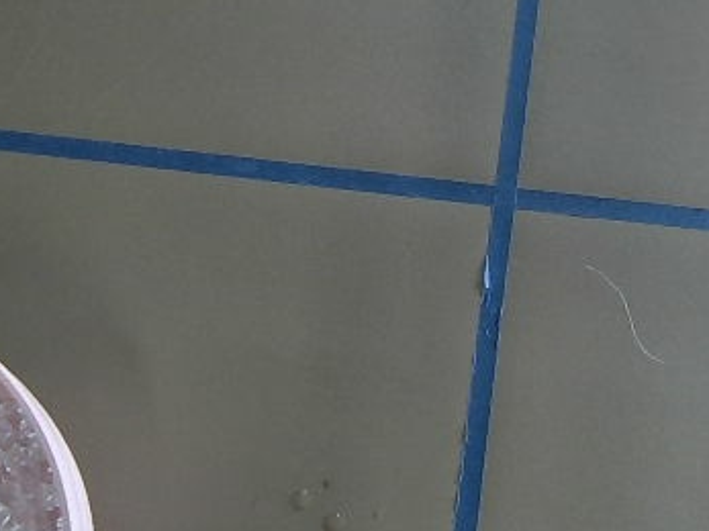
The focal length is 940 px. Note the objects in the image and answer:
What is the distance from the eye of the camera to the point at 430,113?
44.9 centimetres

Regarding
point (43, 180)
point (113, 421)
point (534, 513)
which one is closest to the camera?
point (534, 513)

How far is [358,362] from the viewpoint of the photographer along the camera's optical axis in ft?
1.39

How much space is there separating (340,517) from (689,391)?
0.17 m

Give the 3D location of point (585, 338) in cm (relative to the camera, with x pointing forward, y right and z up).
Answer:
(41.8, 10.4, -3.3)

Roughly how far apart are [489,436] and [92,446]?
0.578 ft

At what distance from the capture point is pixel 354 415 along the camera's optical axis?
420 millimetres

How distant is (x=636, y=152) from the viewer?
43.6cm

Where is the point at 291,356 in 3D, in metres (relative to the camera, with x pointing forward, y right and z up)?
(0.429, -0.028, -0.041)

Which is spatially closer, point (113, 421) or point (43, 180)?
point (113, 421)

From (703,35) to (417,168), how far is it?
0.15m

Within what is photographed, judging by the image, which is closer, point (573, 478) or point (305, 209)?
point (573, 478)

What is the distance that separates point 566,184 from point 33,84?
0.842ft

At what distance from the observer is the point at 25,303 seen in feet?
1.46

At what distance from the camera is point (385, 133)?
0.45 metres

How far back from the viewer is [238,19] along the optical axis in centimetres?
46.9

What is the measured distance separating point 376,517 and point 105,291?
6.35 inches

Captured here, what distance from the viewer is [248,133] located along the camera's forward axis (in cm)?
45.5

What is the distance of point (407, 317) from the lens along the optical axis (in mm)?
428

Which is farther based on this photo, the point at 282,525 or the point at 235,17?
the point at 235,17

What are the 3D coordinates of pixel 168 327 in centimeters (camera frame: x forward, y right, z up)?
(43.7, -8.4, -2.9)

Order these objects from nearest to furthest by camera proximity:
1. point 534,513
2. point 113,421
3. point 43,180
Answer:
point 534,513 → point 113,421 → point 43,180

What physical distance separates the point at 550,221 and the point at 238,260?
145 mm
